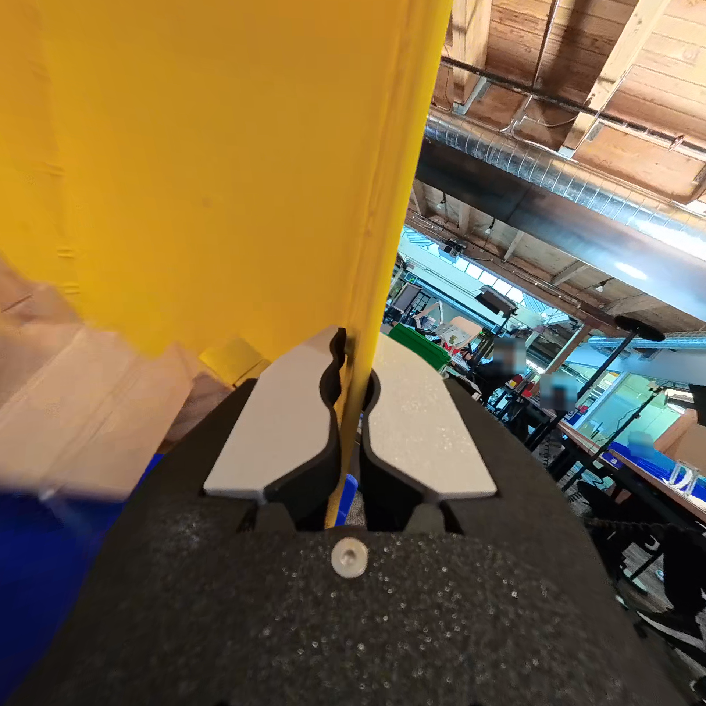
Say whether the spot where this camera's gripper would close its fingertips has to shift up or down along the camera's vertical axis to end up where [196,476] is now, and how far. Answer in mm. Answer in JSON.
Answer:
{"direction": "down", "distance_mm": 37}

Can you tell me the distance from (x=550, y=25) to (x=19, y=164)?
3807 mm

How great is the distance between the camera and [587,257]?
3.348m

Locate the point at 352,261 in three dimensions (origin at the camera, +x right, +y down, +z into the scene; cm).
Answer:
(0.0, -4.7, 15.2)

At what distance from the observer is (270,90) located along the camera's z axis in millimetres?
144

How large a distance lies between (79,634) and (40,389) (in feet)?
0.285

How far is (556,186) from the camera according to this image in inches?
112.33

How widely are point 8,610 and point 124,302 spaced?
16.2cm

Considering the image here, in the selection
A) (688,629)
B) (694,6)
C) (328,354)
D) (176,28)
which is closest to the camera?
(328,354)

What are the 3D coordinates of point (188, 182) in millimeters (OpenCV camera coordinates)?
(-88, -91, 158)

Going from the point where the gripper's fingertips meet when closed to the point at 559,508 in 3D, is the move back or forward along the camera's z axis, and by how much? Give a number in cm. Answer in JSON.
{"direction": "back", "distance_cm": 8.3}

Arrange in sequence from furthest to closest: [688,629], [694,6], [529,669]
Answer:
[694,6] > [688,629] > [529,669]

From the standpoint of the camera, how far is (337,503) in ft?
0.445

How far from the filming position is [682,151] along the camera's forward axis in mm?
2610

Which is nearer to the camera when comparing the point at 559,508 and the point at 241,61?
the point at 559,508

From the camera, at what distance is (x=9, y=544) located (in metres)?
0.112

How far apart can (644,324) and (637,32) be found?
6.807 feet

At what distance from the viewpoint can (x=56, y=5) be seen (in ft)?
0.460

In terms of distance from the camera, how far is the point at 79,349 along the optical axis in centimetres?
10.9

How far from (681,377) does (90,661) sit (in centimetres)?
739.7

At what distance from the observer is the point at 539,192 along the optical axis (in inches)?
130.26

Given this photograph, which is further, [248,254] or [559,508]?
[248,254]

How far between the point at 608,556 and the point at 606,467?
668 mm

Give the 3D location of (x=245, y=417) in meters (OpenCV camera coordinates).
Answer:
(-0.029, 0.017, 0.080)

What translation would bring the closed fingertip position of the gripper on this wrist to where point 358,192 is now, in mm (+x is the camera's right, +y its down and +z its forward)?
(3, -69, 3)

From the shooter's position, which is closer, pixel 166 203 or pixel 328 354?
pixel 328 354

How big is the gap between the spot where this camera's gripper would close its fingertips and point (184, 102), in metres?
0.142
